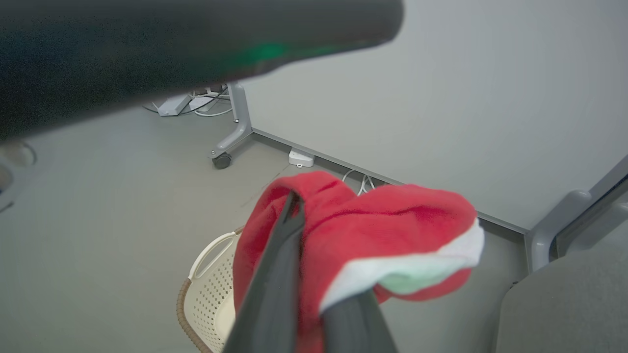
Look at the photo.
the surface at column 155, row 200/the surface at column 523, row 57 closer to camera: the surface at column 523, row 57
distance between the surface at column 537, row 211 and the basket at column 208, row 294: 763 mm
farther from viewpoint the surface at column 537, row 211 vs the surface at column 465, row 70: the surface at column 537, row 211
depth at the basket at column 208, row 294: 470 mm
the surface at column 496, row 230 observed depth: 687 mm
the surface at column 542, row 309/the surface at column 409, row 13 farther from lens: the surface at column 409, row 13
